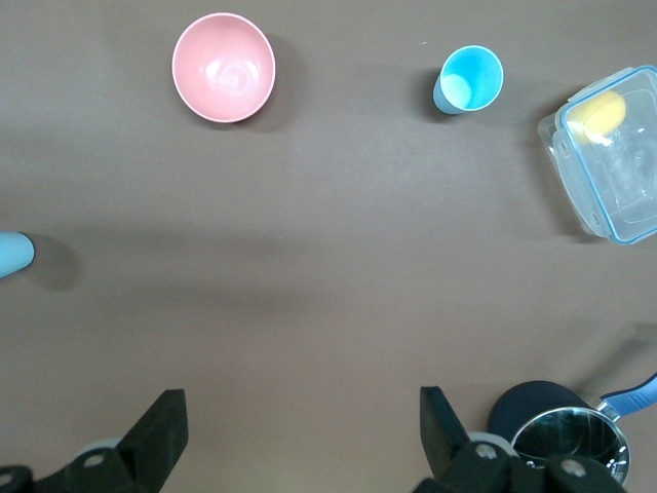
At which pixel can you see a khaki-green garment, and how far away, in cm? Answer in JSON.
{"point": null, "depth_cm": null}
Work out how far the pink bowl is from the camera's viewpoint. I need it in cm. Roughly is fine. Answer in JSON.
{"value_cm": 55}
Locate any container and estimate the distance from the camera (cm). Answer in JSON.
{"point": [609, 155], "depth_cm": 51}
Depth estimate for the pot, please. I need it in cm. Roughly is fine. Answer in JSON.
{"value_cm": 58}
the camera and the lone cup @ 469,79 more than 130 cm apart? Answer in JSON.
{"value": false}
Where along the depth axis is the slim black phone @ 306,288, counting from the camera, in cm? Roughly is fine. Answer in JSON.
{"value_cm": null}
